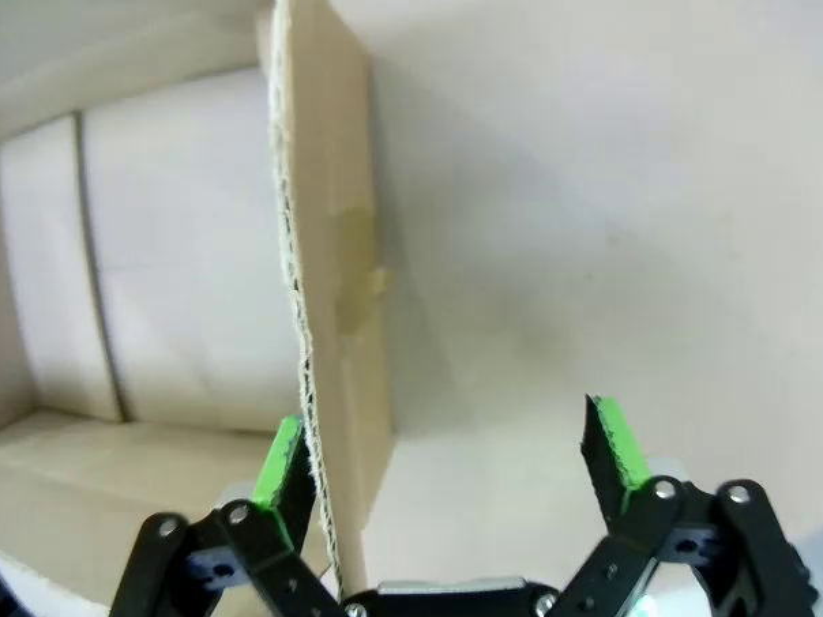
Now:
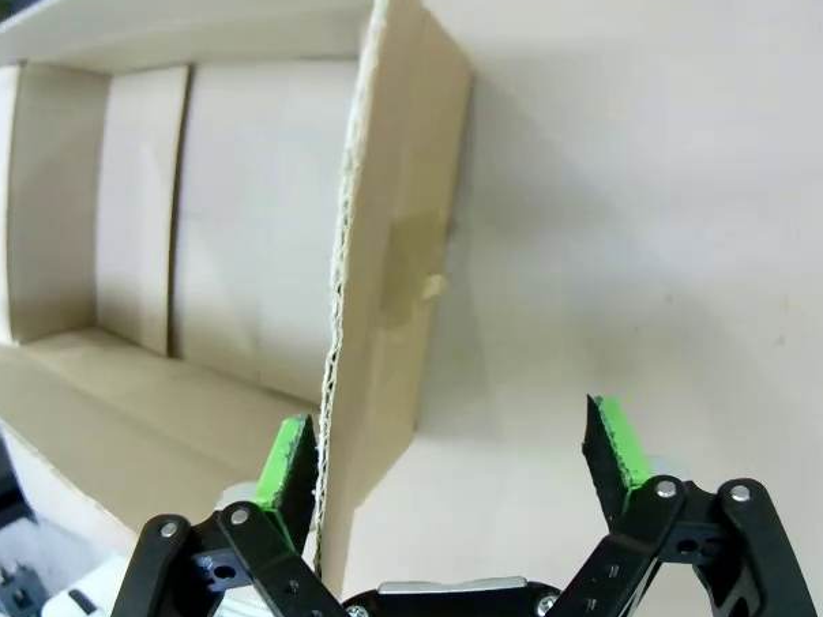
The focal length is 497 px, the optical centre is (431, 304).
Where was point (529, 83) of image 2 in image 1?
[427, 58]
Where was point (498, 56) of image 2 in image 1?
[389, 37]
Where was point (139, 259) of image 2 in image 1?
[69, 328]
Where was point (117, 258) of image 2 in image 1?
[47, 332]
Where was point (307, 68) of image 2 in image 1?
[197, 91]
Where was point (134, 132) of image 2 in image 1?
[35, 199]
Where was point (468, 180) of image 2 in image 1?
[384, 168]
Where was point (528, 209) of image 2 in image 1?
[451, 183]
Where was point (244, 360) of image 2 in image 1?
[200, 405]
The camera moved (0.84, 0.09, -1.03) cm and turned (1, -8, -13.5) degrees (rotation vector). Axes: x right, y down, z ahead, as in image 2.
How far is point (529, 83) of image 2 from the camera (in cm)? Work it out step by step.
Same point in image 1: (427, 58)
Lens distortion: too large to triangulate
Estimated depth ≈ 27.2 cm
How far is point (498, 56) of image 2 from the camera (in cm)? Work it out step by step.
Same point in image 1: (389, 37)
Lens distortion: too large to triangulate
Estimated depth ≈ 27.5 cm
